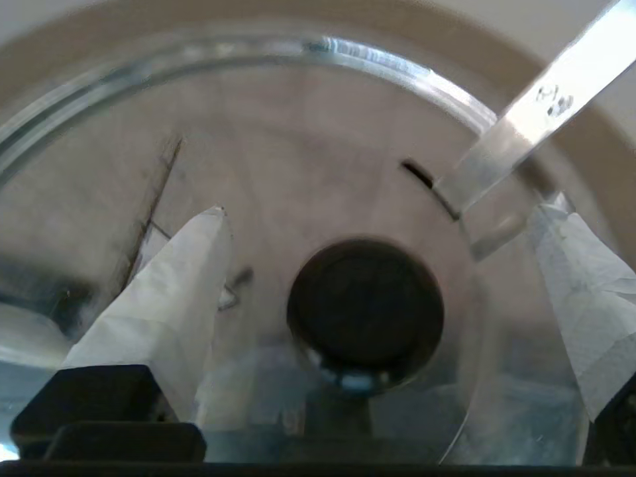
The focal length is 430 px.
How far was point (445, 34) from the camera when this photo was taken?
0.629 ft

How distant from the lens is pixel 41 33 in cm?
19.5

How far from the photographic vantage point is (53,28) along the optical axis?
196mm

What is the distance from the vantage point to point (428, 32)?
19.2 centimetres

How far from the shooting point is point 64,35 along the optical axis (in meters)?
0.19

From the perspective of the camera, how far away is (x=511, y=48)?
0.19 meters

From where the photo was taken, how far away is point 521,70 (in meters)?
0.18

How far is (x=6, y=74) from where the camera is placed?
0.613ft
